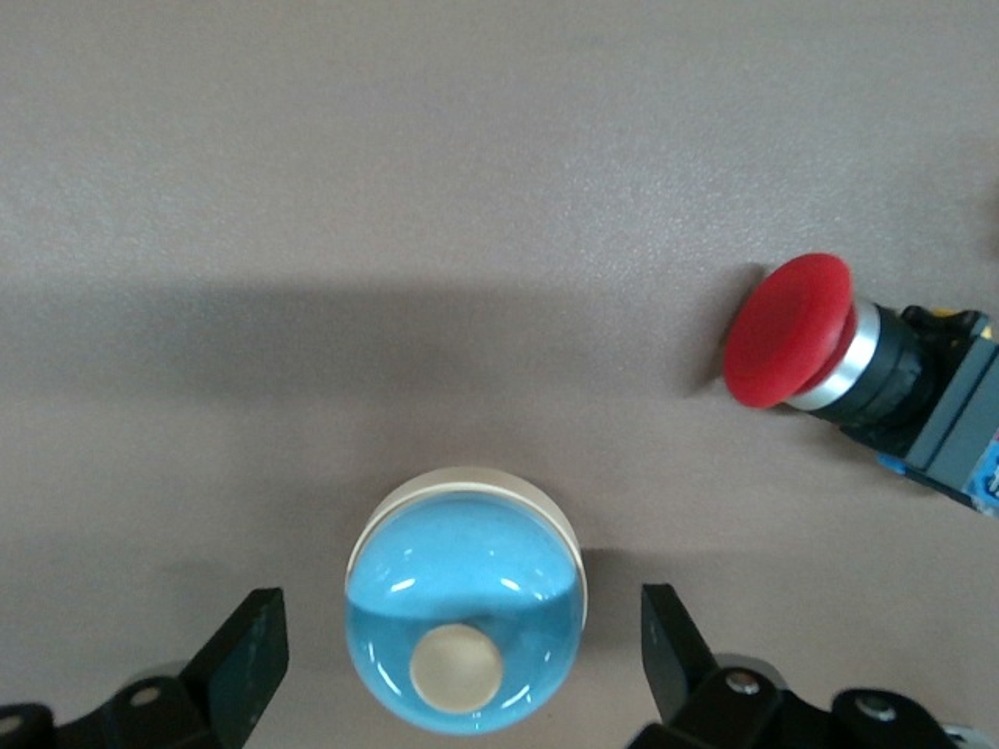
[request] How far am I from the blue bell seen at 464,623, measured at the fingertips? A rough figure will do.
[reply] approx. 3 centimeters
